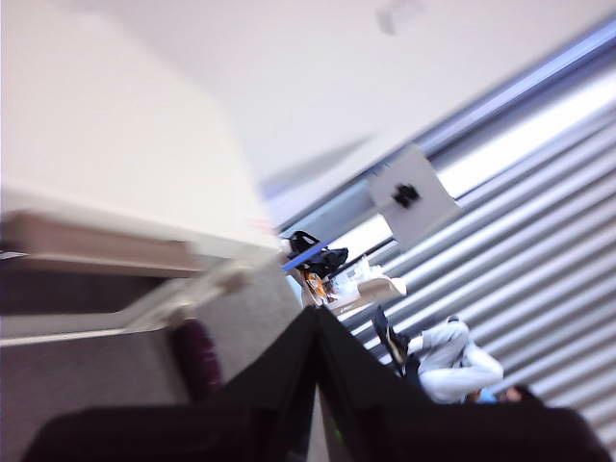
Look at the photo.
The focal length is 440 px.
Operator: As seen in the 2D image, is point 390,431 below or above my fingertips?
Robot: In the 2D image, point 390,431 is below the fingertips.
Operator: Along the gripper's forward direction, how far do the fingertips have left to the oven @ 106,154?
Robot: Still 0.189 m.
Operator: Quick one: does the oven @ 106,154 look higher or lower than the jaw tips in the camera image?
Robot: In the camera image, the oven @ 106,154 appears higher than the jaw tips.
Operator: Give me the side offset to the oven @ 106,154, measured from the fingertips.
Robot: Close to 0.141 m to the left.
